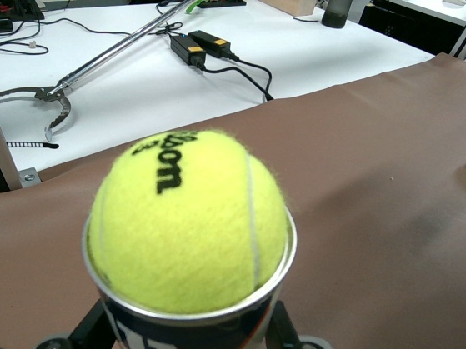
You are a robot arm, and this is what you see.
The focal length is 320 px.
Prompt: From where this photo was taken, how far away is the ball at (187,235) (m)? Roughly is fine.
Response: 0.09 meters or so.

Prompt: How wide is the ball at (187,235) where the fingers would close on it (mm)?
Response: Around 62 millimeters, I'd say.

